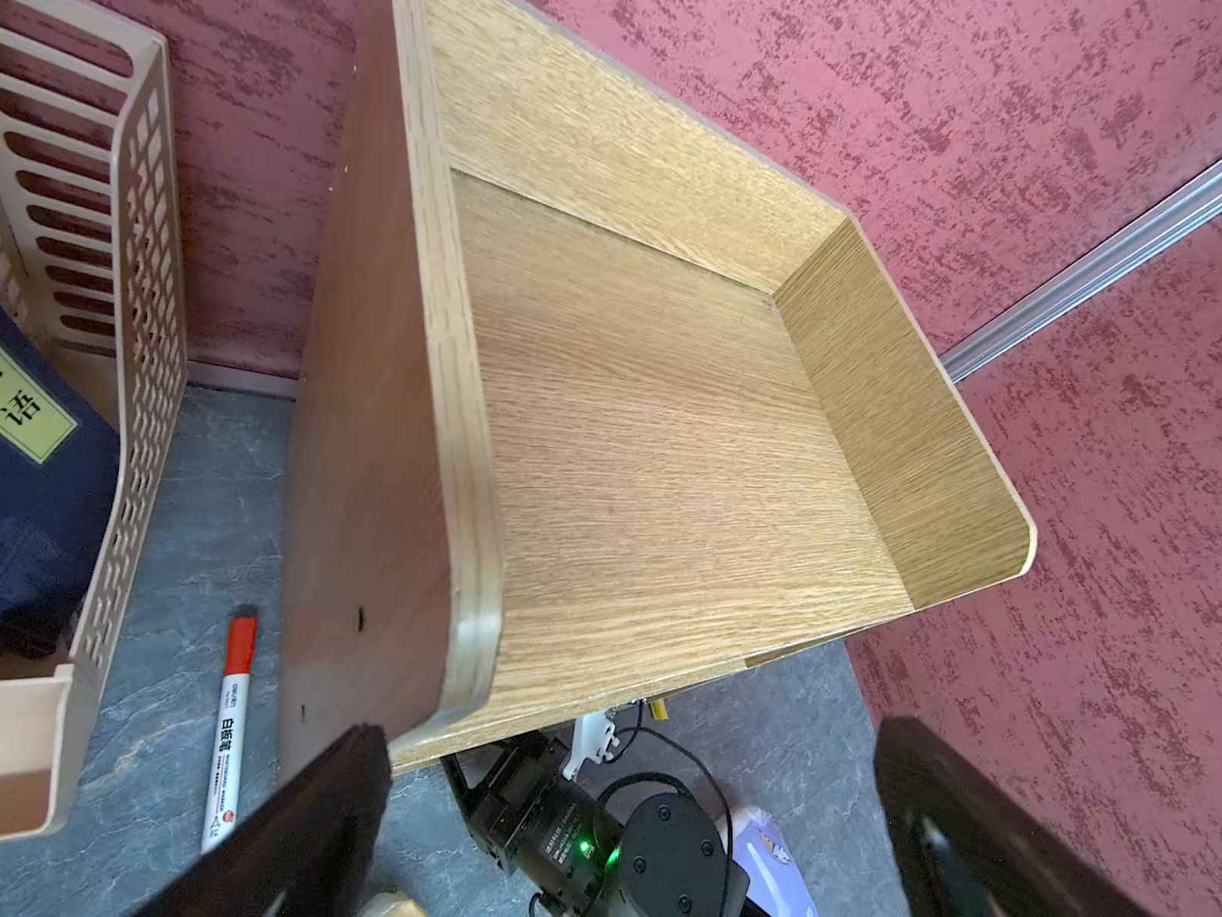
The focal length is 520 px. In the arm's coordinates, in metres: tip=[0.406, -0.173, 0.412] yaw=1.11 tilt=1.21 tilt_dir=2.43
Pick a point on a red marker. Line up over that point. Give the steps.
Red marker: at (229, 743)
Spot straight below the gripper: (480, 794)
Gap right in the image ≈ -0.075 m
Gap up in the image ≈ 0.051 m
Image right, in the arm's axes = (cos(yaw), sin(yaw)) = (cos(1.11), sin(1.11)) = (0.445, 0.896)
Image up, in the arm's axes = (-sin(yaw), cos(yaw)) = (-0.896, 0.445)
Move = gap right · image right + gap up · image up = -0.075 · (0.445, 0.896) + 0.051 · (-0.896, 0.445) = (-0.079, -0.045) m
New position = tip + move = (0.406, -0.173) + (-0.079, -0.045) = (0.327, -0.218) m
Distance to move = √((-0.079)² + (-0.045)²) = 0.091 m
Lined up to begin with (within 0.02 m)? 0.091 ≥ 0.02, so no
